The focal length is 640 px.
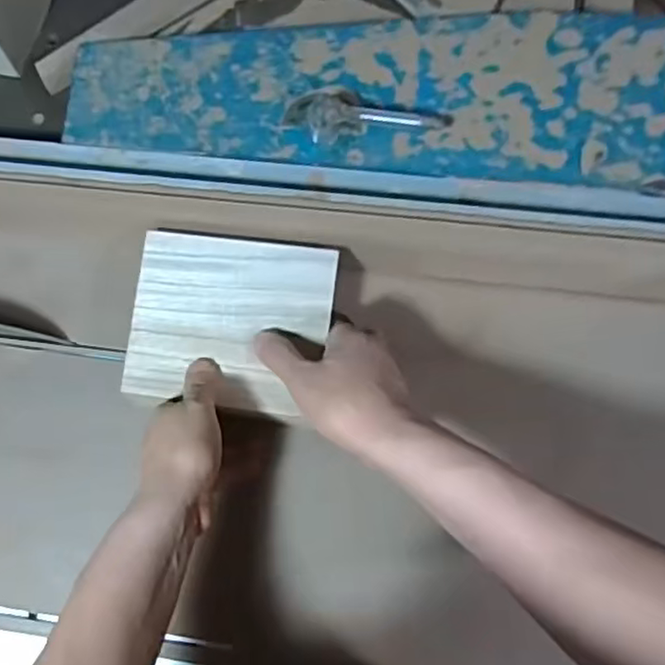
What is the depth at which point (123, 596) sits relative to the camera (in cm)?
35.2

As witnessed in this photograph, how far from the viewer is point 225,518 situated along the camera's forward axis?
0.53m

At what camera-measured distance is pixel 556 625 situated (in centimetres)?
37.3

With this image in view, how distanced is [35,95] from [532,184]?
1.540 feet

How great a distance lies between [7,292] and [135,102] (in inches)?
8.08

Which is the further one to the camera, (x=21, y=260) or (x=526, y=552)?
(x=21, y=260)

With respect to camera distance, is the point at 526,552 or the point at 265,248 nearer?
the point at 526,552

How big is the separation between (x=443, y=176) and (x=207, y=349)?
0.817ft

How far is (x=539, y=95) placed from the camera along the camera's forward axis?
1.975ft

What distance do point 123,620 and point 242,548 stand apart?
0.19m

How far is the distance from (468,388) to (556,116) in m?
0.24

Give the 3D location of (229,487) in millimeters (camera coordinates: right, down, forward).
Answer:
(-90, 135, 535)

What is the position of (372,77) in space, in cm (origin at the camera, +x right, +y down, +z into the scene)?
(2.9, -21.8, 60.1)

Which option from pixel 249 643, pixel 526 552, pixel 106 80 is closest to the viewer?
pixel 526 552

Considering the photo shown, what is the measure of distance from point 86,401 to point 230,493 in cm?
16.3

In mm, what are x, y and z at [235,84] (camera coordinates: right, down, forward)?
(-90, -216, 590)

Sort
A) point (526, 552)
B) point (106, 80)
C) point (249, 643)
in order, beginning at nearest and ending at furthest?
point (526, 552), point (249, 643), point (106, 80)

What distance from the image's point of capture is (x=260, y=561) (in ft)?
1.77

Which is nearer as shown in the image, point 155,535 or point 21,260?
point 155,535

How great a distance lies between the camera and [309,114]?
0.56 m

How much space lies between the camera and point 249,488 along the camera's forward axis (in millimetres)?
541

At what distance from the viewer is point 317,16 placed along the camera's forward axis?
0.67 metres

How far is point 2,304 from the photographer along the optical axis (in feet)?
1.83
